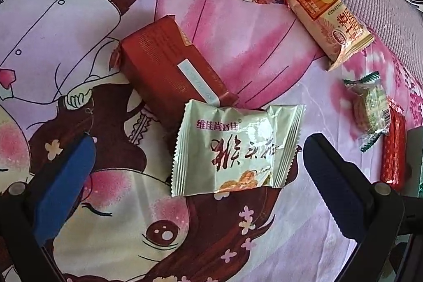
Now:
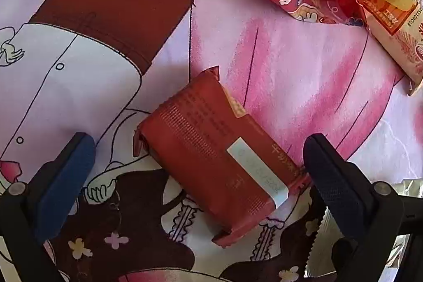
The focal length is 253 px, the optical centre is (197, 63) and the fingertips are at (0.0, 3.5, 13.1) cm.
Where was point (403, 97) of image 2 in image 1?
[322, 71]
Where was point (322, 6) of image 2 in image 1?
out of view
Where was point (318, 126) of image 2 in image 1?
[245, 72]
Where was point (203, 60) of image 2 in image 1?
[164, 12]
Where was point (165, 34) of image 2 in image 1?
out of view
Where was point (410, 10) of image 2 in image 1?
[330, 3]
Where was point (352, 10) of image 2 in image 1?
out of view
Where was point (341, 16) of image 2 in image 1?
out of view
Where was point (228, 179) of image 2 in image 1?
[177, 84]
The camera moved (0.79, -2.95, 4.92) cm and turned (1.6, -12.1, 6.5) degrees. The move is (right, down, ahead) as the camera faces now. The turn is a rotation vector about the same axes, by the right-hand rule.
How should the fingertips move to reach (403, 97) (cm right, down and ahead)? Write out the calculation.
In image 1: (322, 71)
Lens distortion: too large to triangulate
Estimated depth ≈ 14.5 cm
Right of the camera ≈ 15.8 cm
Down from the camera ≈ 2.6 cm
Offset = (right, down, depth) - fingertips = (15.8, 2.6, 14.5) - (0.0, 3.5, 13.1) = (15.8, -0.9, 1.4) cm
Between the fingers? no
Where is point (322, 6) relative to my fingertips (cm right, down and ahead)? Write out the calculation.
In image 1: out of view, so can't triangulate
Estimated depth ≈ 13.5 cm
Right of the camera ≈ 7.5 cm
Down from the camera ≈ -3.4 cm
Offset = (right, down, depth) - fingertips = (7.5, -3.4, 13.5) - (0.0, 3.5, 13.1) = (7.5, -6.9, 0.4) cm
Between the fingers? no
